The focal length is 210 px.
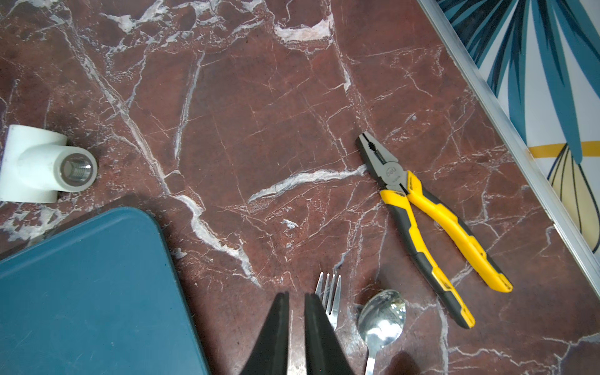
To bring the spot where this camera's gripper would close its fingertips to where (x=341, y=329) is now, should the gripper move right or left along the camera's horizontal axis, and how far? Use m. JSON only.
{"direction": "right", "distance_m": 0.040}

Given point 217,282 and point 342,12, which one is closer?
point 217,282

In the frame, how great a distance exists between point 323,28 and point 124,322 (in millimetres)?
329

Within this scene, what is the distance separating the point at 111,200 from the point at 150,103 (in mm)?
98

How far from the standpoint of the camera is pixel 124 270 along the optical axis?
19.1 cm

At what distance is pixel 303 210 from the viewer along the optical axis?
203 millimetres

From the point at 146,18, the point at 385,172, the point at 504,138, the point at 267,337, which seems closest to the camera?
the point at 267,337

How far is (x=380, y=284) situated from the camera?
193 mm

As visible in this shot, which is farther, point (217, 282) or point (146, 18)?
point (146, 18)

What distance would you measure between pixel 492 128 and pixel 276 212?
0.760ft

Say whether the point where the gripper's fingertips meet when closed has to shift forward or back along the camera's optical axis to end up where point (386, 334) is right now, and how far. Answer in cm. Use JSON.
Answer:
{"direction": "forward", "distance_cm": 7.5}

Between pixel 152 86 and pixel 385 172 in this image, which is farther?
pixel 152 86

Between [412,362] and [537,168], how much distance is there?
0.853ft

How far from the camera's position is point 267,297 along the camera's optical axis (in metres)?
0.192

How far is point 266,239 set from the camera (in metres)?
0.199

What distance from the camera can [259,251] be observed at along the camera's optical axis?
0.648 ft

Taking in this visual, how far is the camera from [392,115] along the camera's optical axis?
0.709ft

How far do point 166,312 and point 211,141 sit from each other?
0.496 feet

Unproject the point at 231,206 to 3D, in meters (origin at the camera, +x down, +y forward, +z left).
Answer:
(0.019, 0.204, 0.062)

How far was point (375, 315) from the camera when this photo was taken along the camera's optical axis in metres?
0.172

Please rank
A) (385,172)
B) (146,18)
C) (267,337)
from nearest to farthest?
1. (267,337)
2. (385,172)
3. (146,18)

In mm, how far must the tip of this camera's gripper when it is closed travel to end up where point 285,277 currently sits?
104

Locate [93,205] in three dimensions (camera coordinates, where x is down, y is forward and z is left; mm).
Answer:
(19, 204, 196)

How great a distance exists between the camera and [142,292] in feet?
0.616

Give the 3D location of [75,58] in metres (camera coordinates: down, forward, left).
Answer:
(-0.128, 0.227, 0.238)

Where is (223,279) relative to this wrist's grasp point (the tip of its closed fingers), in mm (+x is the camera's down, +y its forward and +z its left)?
(31, 99, 67)

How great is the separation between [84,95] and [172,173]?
0.420 ft
